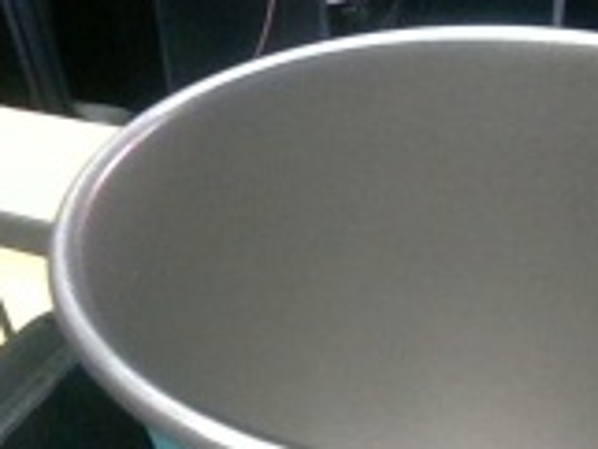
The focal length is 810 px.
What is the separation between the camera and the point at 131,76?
1520 mm

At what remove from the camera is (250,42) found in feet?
4.79

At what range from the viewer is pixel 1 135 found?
0.49m

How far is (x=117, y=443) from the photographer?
84mm

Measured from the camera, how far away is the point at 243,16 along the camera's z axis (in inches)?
56.47

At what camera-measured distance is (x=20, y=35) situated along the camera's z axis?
4.709 ft
